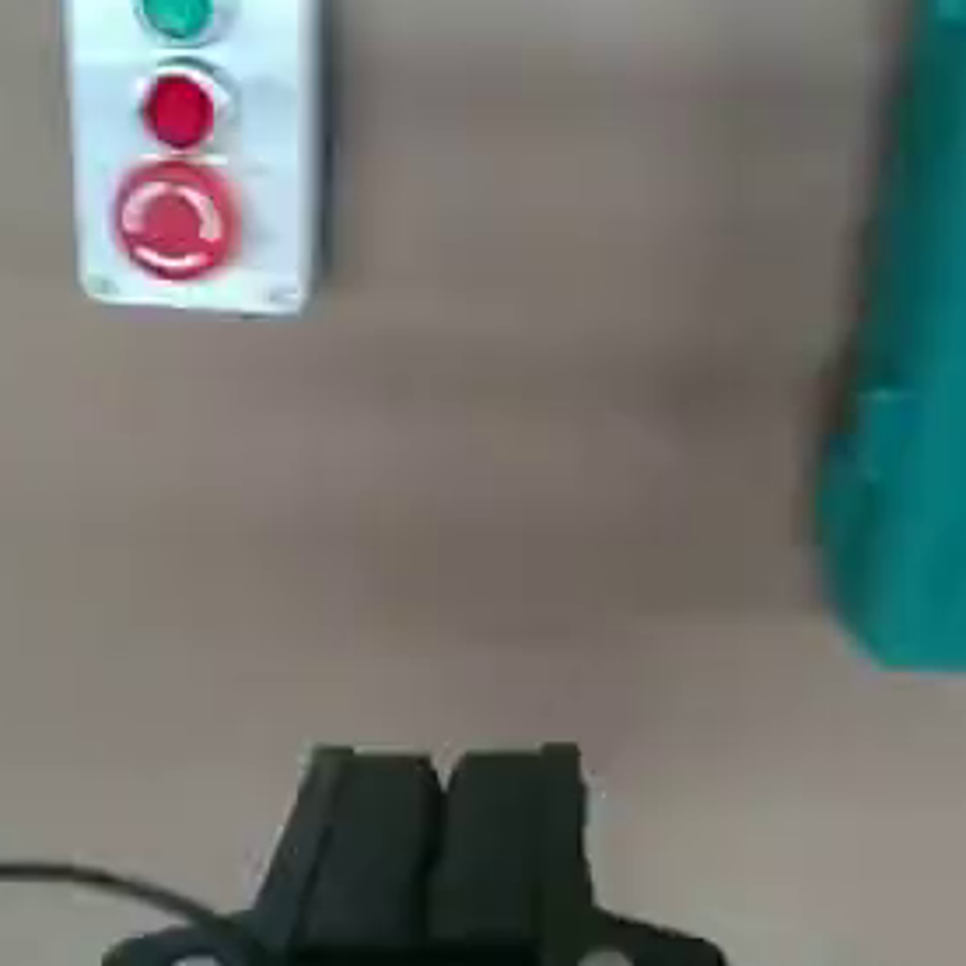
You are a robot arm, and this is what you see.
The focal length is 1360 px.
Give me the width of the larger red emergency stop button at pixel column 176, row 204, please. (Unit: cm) 3.7
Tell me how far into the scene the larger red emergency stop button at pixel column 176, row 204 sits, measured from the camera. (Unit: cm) 41.8
